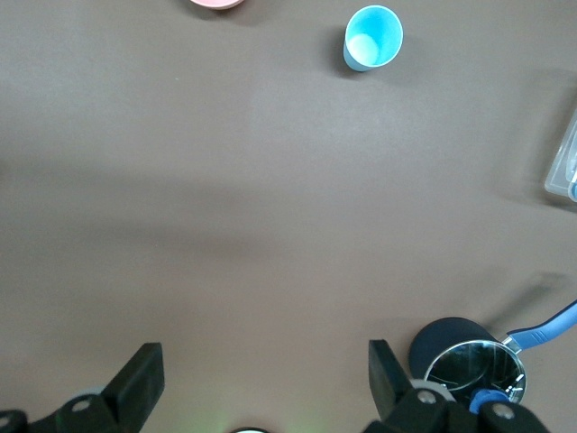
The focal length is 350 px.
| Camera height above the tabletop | 0.576 metres. |
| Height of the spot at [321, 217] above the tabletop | 0.000 metres. |
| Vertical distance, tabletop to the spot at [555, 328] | 0.091 metres. |
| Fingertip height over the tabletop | 0.428 metres. |
